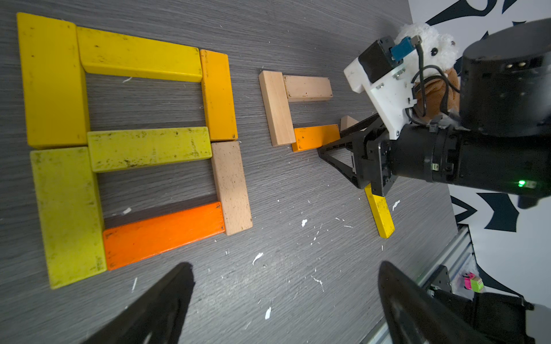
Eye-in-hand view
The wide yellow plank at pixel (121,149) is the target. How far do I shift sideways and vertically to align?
12.9 cm left, 2.8 cm up

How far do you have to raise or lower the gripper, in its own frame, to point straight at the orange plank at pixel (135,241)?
3.3 cm down

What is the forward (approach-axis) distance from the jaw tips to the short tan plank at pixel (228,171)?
~11.4 cm

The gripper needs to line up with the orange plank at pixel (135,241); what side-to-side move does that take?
11.7 cm left

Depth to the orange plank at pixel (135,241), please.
~15.4 cm

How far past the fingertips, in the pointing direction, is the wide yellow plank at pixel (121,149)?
~8.3 cm

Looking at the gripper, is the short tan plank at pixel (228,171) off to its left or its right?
Left

